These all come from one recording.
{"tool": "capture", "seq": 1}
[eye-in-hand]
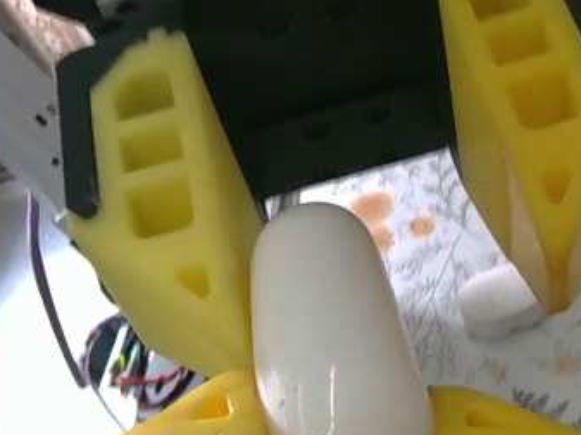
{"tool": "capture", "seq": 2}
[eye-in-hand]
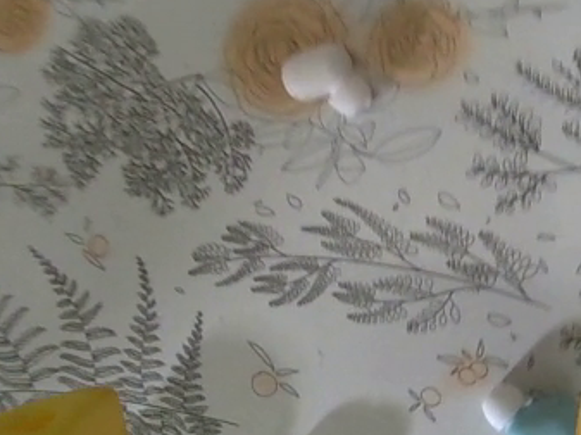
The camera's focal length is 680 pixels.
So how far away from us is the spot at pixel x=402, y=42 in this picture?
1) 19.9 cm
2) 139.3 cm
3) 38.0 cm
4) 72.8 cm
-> 1) 19.9 cm
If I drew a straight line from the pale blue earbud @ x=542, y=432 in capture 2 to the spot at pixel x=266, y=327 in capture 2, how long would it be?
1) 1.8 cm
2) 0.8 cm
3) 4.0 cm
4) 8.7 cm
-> 4) 8.7 cm
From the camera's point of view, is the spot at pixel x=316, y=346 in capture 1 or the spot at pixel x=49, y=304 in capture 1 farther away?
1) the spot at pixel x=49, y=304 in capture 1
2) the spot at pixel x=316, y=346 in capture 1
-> 1) the spot at pixel x=49, y=304 in capture 1
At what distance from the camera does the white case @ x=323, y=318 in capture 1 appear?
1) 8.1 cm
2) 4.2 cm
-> 1) 8.1 cm
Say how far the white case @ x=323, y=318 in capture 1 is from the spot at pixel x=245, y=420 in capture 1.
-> 1.5 cm.
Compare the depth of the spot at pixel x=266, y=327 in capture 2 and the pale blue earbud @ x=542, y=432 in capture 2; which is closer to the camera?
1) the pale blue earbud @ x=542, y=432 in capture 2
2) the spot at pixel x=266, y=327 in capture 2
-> 1) the pale blue earbud @ x=542, y=432 in capture 2
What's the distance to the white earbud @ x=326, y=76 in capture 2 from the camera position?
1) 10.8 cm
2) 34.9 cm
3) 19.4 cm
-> 3) 19.4 cm
